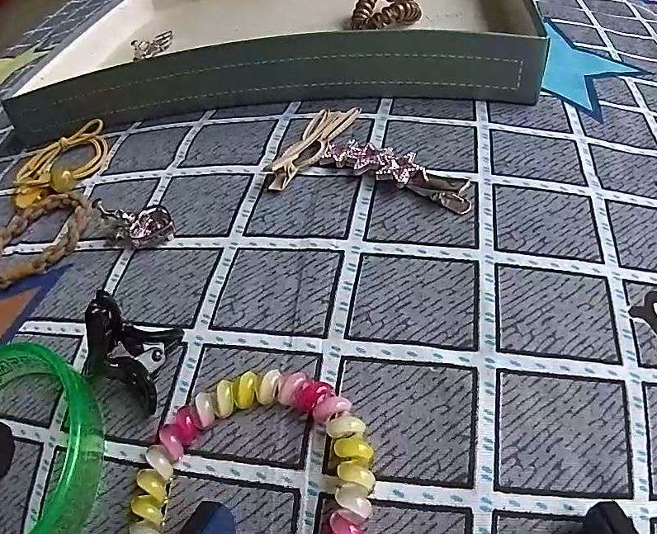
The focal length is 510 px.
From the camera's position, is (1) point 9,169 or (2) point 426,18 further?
(2) point 426,18

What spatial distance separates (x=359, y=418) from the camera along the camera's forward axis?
127 mm

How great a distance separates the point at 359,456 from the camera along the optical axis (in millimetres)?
113

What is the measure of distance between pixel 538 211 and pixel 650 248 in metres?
0.043

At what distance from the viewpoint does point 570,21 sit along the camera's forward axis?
0.968 ft

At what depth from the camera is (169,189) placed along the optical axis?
0.671ft

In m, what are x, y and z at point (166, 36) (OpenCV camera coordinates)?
(-0.113, -0.161, 0.312)

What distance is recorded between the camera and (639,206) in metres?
0.167

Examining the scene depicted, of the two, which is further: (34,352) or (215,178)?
(215,178)

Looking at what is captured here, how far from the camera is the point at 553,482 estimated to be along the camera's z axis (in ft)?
0.356

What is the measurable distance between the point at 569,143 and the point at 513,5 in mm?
126

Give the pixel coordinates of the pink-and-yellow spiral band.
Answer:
(341, 449)

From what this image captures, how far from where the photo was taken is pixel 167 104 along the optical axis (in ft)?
0.800

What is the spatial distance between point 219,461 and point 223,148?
139 millimetres

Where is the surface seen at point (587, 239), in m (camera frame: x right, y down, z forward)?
(0.087, -0.012, 0.159)

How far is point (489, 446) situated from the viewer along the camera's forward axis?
11.7 cm

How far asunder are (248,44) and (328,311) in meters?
0.137

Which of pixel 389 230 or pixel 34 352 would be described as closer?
pixel 34 352
